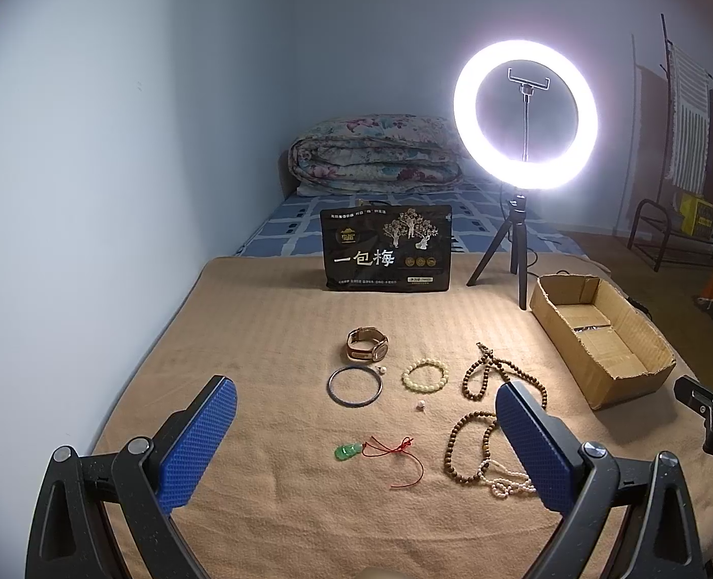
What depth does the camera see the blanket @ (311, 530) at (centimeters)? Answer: 23.2 centimeters
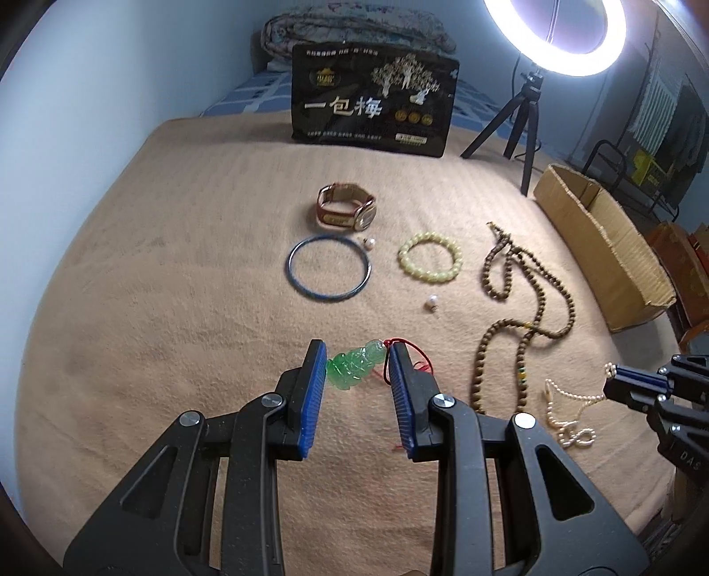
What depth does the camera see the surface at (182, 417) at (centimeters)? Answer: 6.4 centimeters
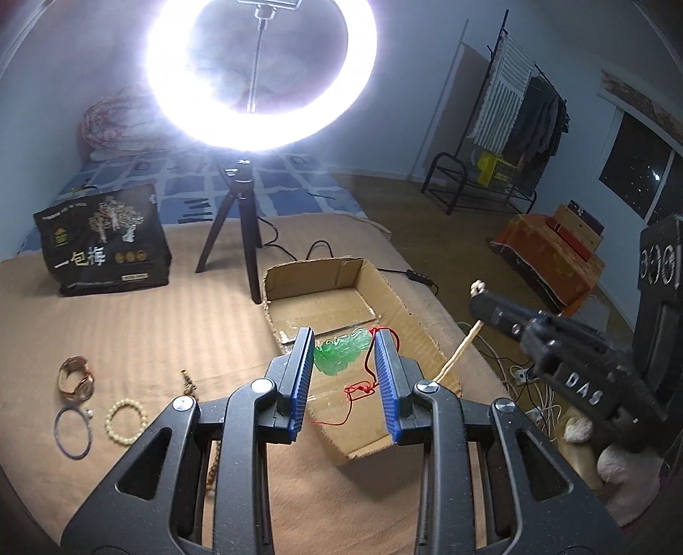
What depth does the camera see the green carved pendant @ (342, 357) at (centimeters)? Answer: 12.9 centimeters
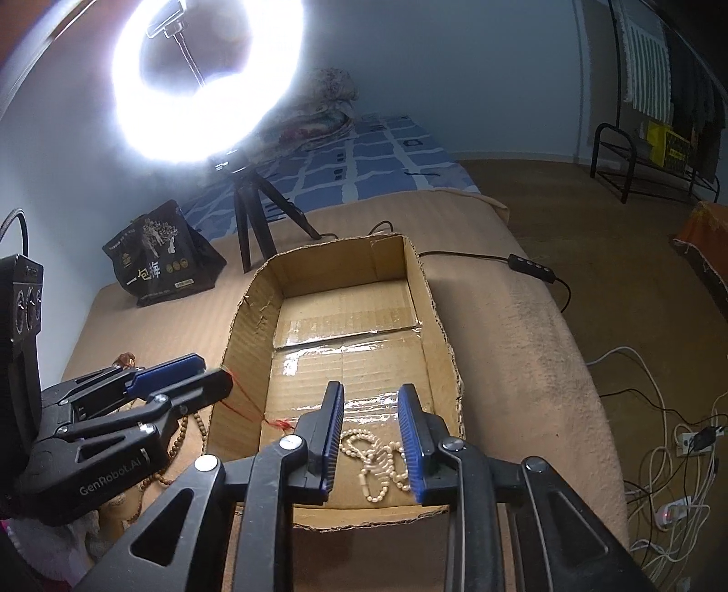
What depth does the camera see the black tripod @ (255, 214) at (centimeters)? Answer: 31.2 centimeters
